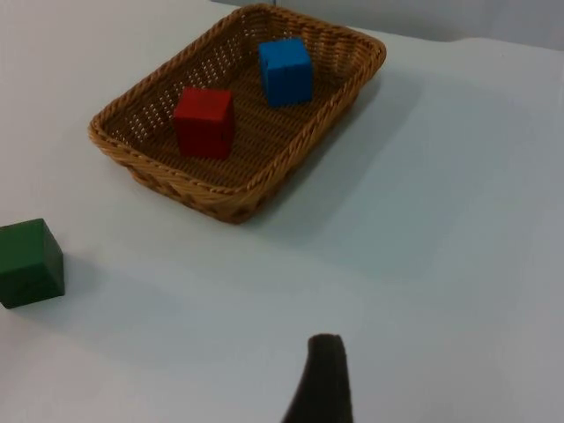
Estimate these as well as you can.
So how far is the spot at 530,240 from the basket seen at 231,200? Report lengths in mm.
~272 mm

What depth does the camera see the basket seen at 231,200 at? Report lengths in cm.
Approximately 44.7 cm.

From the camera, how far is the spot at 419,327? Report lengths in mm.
Looks like 434 mm.

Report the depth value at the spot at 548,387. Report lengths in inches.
Somewhere near 15.7 in.

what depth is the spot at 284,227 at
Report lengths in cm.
50.7 cm, roughly.

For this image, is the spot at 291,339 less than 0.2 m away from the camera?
Nope.

